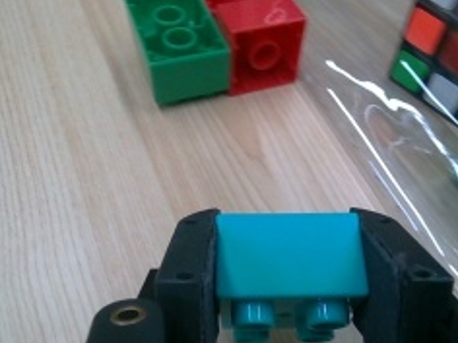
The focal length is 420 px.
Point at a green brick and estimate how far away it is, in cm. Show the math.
Pixel: (187, 53)
Edges: (143, 53), (219, 30)
Apparent size = √((219 - 143)² + (53 - 30)²) = 79 px
True size ≈ 3.2 cm
Depth = focal length × true size / apparent size = 420 × 3.2 / 79 = 17.0 cm
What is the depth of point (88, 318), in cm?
12.9
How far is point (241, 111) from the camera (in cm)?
17.8
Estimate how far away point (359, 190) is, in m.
0.159
